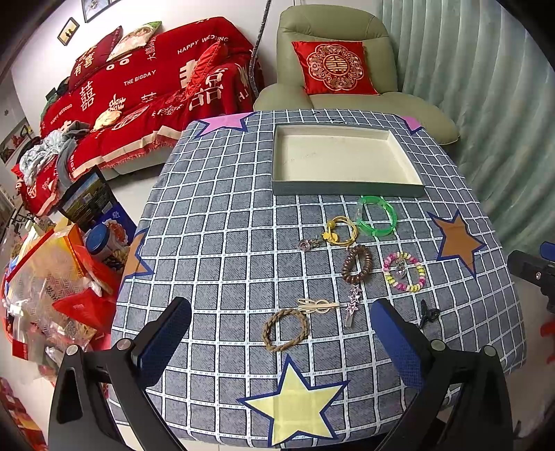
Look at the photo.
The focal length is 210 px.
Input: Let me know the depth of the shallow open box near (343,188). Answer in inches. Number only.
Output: 13.7
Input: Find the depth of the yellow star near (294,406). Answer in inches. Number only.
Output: 7.6
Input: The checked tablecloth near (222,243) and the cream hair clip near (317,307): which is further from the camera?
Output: checked tablecloth
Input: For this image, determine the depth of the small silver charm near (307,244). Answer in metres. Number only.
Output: 0.310
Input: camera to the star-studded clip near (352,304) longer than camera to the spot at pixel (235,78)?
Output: Nope.
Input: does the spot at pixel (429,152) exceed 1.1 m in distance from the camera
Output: Nope.
